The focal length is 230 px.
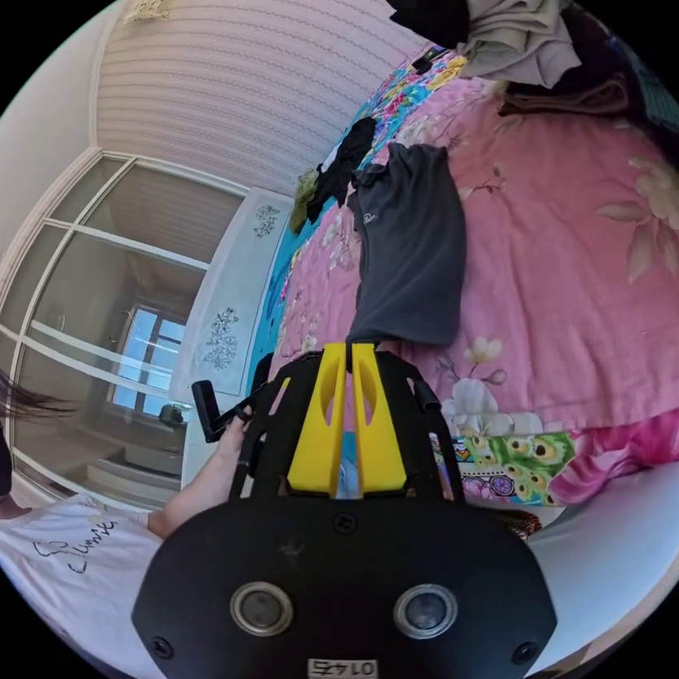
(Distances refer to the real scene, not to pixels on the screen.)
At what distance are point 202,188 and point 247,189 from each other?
1.556 ft

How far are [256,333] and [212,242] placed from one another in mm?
972

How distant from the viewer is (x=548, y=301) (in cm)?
14.8

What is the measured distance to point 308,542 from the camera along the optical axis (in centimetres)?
3.9

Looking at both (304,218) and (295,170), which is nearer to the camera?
(304,218)

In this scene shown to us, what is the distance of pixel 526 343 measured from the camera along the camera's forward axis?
16.6cm

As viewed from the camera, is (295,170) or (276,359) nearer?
(276,359)

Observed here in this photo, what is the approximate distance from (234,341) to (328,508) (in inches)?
58.94

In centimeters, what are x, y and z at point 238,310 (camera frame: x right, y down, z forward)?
(-67.9, -19.6, 145.4)

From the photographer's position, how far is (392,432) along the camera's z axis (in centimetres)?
7.1

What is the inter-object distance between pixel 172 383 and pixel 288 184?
1.87 metres

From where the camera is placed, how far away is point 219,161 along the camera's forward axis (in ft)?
5.09

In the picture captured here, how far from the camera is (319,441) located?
0.230 ft

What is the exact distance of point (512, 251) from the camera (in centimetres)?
19.2

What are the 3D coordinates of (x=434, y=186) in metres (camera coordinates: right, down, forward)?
(0.148, -0.241, 0.296)

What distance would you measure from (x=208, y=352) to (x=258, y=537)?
149.6 cm

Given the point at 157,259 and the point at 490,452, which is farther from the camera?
the point at 157,259

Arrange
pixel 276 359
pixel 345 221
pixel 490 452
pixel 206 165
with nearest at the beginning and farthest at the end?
pixel 490 452 → pixel 345 221 → pixel 276 359 → pixel 206 165

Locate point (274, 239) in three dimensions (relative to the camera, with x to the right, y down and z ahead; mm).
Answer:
(-530, -810, 1724)

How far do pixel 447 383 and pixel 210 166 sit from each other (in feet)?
8.26

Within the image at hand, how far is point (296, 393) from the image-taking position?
86 millimetres

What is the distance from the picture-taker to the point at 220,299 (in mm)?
1429

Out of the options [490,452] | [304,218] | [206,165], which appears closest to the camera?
[490,452]
